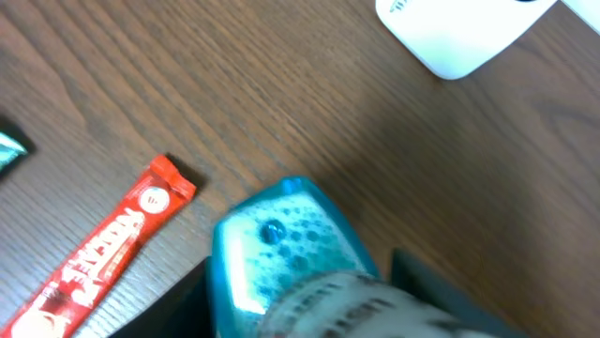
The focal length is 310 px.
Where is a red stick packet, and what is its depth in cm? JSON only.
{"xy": [49, 318], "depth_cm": 15.4}
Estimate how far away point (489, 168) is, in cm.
22.7
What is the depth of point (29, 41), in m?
0.185
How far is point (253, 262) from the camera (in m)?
0.074
